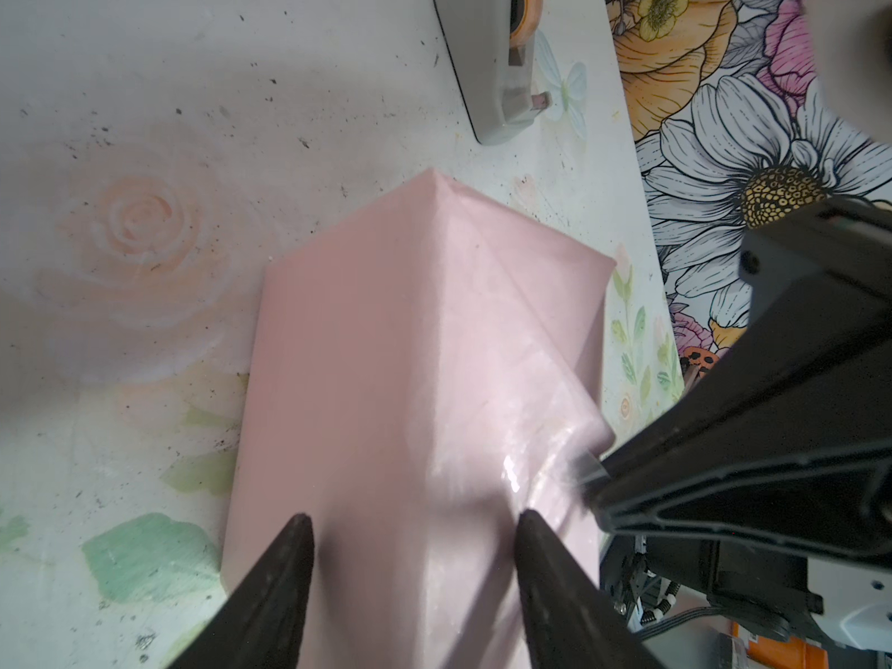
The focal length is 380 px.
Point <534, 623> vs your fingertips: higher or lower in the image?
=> In the image, point <534, 623> appears lower than the fingertips.
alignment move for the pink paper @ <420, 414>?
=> Roughly 0.2 centimeters right and 3.6 centimeters up.
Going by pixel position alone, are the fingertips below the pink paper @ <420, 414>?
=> Yes.
